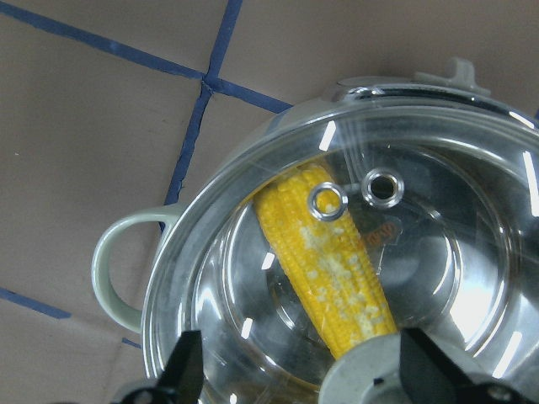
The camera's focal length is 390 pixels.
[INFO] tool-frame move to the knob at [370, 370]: right by 2.6 cm, then down by 0.4 cm, then back by 1.3 cm
